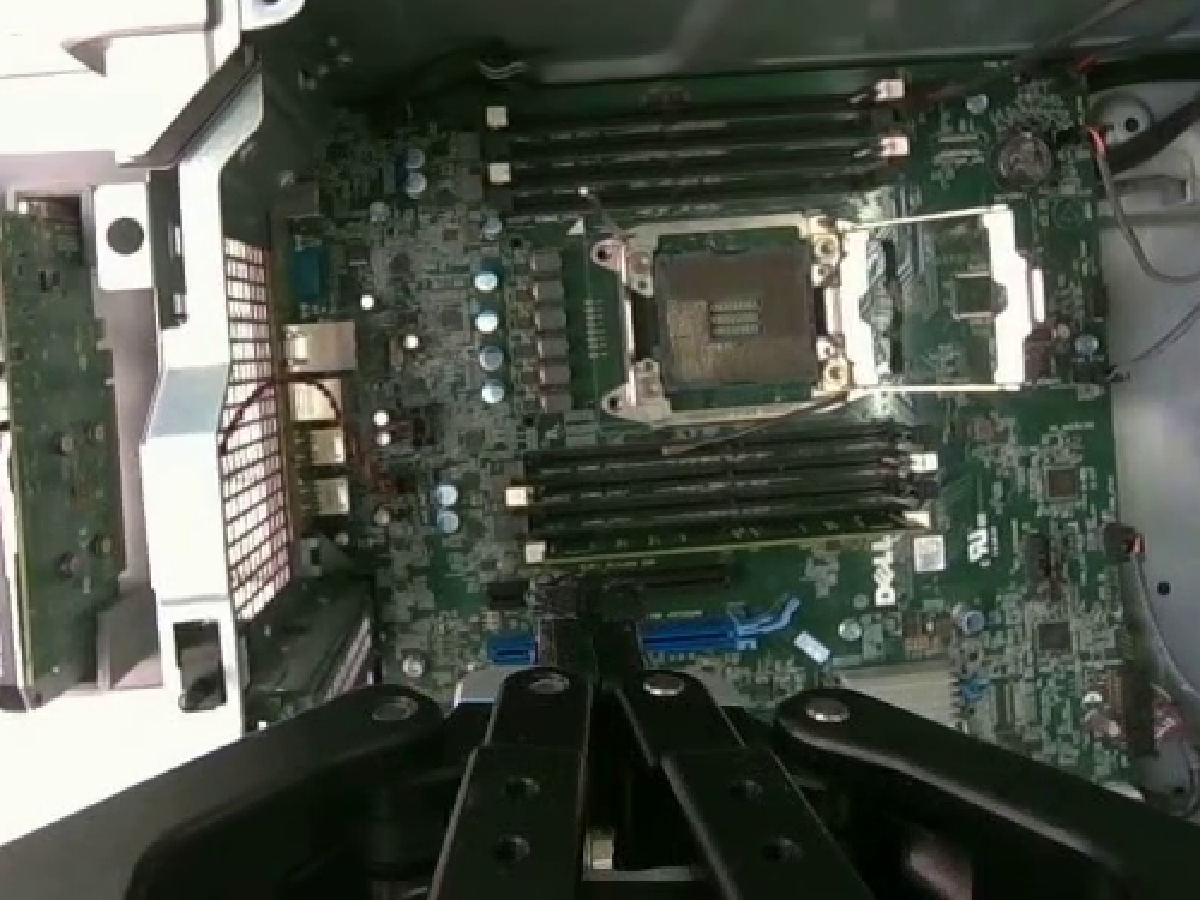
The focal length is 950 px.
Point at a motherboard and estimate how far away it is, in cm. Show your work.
Pixel: (745, 346)
Endpoints: (684, 83), (711, 675)
Size in the image = √((711 − 684)² + (675 − 83)²) = 593 px
True size ≈ 22.2 cm
Distance = focal length × true size ÷ size in the image = 950 × 22.2 ÷ 593 = 35.6 cm
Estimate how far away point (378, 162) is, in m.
0.35
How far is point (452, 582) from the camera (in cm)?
35.3
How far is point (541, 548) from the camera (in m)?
0.33
